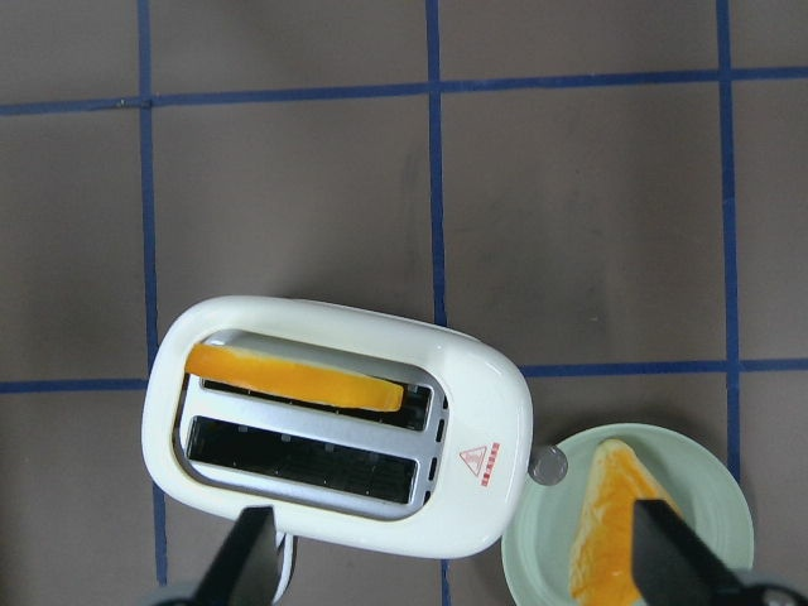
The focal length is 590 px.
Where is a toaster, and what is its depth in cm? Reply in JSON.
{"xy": [422, 479], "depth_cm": 33.1}
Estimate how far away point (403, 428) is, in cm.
33.4
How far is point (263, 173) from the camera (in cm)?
49.2
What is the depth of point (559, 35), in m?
0.481
